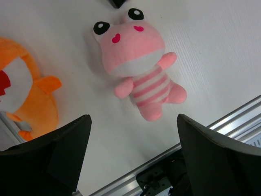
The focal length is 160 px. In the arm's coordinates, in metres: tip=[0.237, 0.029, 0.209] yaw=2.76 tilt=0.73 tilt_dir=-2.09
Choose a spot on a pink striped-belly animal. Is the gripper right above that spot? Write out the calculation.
Pink striped-belly animal: pixel (138, 69)
Spot straight below the gripper: (125, 98)
Error right in the picture ≈ 0.022 m
Error up in the picture ≈ 0.048 m
Picture right, in the arm's axes = (cos(yaw), sin(yaw)) = (cos(2.76), sin(2.76)) = (-0.928, 0.372)
Picture up, in the arm's axes = (-sin(yaw), cos(yaw)) = (-0.372, -0.928)
Move = error right * picture right + error up * picture up = 0.022 * (-0.928, 0.372) + 0.048 * (-0.372, -0.928) = (-0.038, -0.036) m
Target = tip + move = (0.237, 0.029) + (-0.038, -0.036) = (0.199, -0.007) m
Length of the move = sqrt((-0.038)^2 + (-0.036)^2) = 0.052 m
Lined up (within 0.02 m)? 0.052 >= 0.02, so no
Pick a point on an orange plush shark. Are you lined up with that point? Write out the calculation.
Orange plush shark: pixel (28, 102)
Spot straight below the gripper: (125, 98)
Error right in the picture ≈ -0.155 m
Error up in the picture ≈ -0.002 m
Picture right, in the arm's axes = (cos(yaw), sin(yaw)) = (cos(2.76), sin(2.76)) = (-0.928, 0.372)
Picture up, in the arm's axes = (-sin(yaw), cos(yaw)) = (-0.372, -0.928)
Move = error right * picture right + error up * picture up = -0.155 * (-0.928, 0.372) + (-0.002) * (-0.372, -0.928) = (0.145, -0.056) m
Target = tip + move = (0.237, 0.029) + (0.145, -0.056) = (0.382, -0.027) m
Length of the move = sqrt(0.145^2 + (-0.056)^2) = 0.155 m
Lined up (within 0.02 m)? 0.155 >= 0.02, so no
